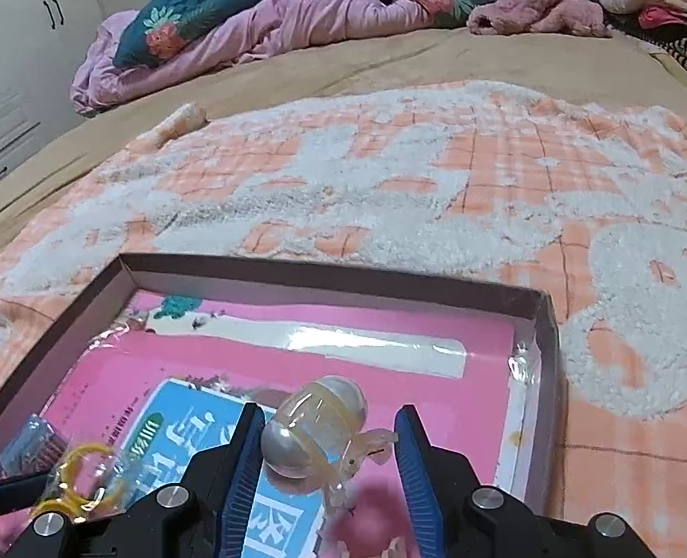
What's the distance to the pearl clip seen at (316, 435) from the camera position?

About 10.9 cm.

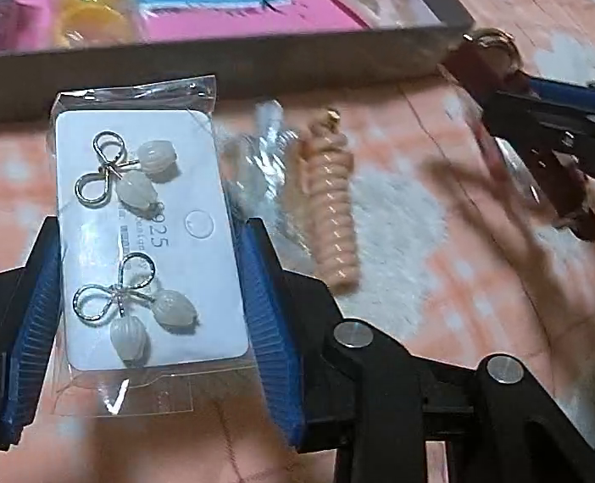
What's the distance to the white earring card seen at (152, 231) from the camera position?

About 11.4 cm.

